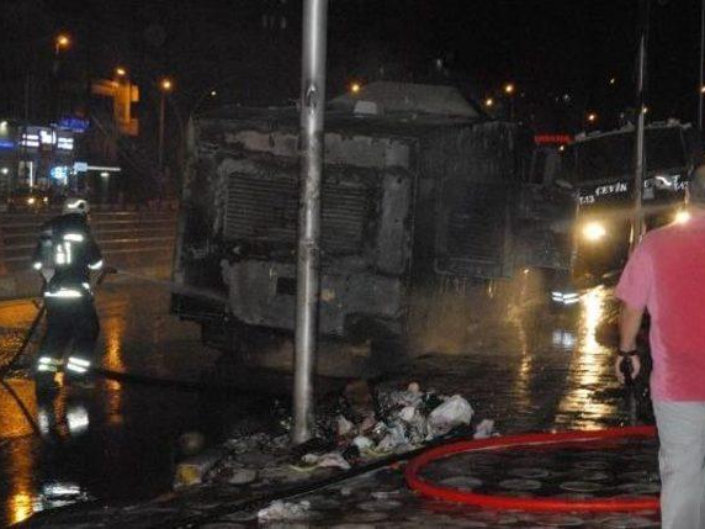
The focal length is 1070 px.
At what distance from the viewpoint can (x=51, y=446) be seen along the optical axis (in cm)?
755

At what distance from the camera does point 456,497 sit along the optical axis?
18.0 feet

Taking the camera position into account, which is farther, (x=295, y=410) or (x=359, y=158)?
(x=359, y=158)

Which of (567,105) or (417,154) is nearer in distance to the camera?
(417,154)

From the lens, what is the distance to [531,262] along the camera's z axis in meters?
11.5

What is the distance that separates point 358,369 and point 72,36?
6854cm

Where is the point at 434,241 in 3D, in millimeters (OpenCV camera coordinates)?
(806, -230, 10488)

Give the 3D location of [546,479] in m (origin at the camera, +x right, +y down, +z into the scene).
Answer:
(1.11, 1.23, 6.11)

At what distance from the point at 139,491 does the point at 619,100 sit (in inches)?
2501

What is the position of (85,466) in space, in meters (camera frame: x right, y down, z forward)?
(-1.76, 1.34, 7.04)

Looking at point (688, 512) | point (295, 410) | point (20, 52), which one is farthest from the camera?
point (20, 52)

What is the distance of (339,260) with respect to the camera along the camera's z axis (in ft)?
33.2

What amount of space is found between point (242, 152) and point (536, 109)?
62.5 metres

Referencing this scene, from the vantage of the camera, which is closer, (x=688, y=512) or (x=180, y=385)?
(x=688, y=512)

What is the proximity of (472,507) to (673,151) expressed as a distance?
1826 cm

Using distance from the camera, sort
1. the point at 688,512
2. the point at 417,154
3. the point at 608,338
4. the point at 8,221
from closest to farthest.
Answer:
1. the point at 688,512
2. the point at 417,154
3. the point at 608,338
4. the point at 8,221

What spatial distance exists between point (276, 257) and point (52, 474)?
3889 millimetres

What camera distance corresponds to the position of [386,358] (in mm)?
10392

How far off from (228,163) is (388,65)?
229ft

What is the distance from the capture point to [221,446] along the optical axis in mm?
7035

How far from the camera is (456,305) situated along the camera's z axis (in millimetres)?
11552

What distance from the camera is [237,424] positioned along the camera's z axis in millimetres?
8504

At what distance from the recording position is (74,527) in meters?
5.54
